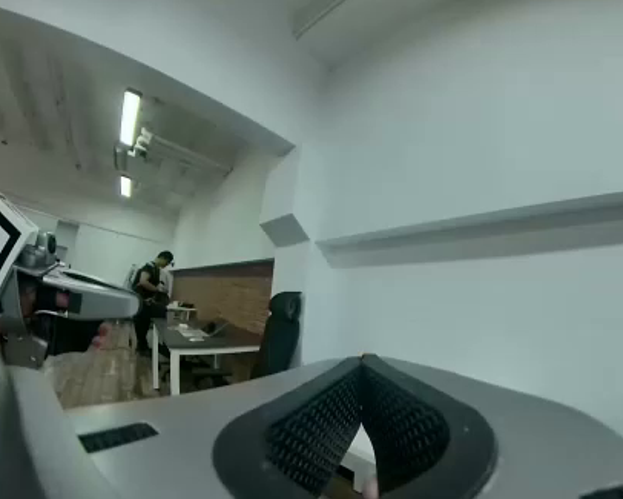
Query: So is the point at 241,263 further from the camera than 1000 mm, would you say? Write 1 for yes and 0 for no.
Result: 1
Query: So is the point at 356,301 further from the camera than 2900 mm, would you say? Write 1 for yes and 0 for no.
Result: 0
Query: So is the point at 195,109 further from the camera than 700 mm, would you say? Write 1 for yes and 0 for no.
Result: 1
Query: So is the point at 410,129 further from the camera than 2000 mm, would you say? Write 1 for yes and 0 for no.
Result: 0
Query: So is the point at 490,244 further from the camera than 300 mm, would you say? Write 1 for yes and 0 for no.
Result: 1
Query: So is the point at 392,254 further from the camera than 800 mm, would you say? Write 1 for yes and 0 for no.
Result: 1
